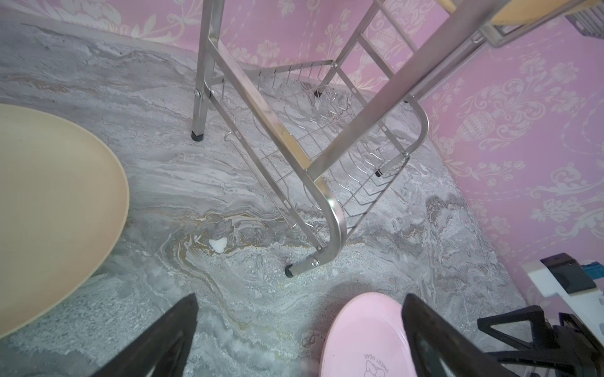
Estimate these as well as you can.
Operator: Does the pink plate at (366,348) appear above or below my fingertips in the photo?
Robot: below
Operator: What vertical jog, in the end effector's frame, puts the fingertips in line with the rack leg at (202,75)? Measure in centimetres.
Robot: up by 8.4 cm
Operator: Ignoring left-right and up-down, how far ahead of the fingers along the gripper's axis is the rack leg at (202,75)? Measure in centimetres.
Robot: 19.4 cm
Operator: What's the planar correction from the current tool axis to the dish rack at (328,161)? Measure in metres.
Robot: right by 0.024 m, then up by 0.030 m
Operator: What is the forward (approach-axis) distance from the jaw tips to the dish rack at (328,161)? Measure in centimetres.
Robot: 9.1 cm
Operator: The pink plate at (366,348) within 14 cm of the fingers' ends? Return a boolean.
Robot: false
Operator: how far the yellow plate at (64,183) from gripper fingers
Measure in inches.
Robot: 10.9 in
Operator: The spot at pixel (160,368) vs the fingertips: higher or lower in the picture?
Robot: lower
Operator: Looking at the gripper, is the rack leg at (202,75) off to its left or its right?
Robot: left
